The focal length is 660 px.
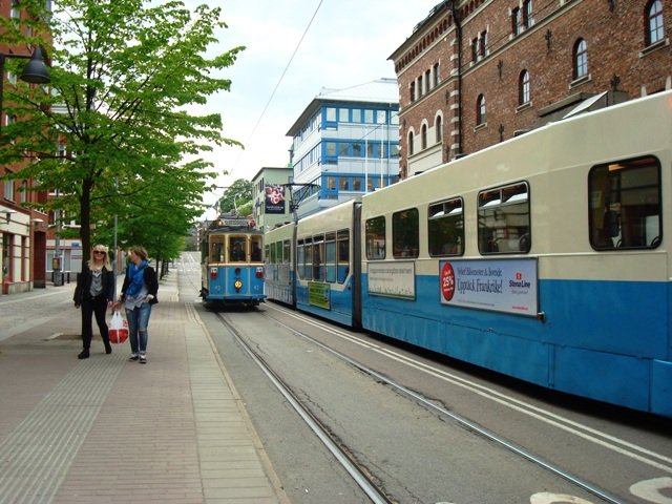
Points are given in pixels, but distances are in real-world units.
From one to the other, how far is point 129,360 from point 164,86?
5.08 m

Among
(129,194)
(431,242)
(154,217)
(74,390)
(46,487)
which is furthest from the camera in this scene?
(154,217)

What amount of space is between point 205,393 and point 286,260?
15.4 meters

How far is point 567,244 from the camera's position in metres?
6.94

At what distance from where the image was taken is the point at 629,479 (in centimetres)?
488

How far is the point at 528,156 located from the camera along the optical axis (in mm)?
7609

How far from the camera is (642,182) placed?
242 inches

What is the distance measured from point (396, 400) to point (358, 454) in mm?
2248

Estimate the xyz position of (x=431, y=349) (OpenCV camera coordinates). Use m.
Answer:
(1.49, 1.52, 10.38)

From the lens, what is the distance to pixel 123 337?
10.3 m

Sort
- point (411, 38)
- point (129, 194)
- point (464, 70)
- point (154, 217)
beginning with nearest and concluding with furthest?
point (129, 194) → point (154, 217) → point (464, 70) → point (411, 38)

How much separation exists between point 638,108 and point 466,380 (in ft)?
14.3

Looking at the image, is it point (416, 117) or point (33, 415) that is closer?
point (33, 415)

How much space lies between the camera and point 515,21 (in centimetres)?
2689

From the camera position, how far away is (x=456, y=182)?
31.0ft

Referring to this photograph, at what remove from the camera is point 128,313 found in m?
10.3

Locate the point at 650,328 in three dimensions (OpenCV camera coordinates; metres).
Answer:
(2.80, 0.68, 5.92)

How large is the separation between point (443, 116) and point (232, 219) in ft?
47.9

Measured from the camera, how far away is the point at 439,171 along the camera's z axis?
393 inches

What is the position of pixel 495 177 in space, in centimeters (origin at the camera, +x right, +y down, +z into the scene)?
(200, -93, 836)

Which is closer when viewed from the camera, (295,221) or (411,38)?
(295,221)

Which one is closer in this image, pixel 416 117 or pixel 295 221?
pixel 295 221

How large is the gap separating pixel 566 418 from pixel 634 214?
2173 millimetres
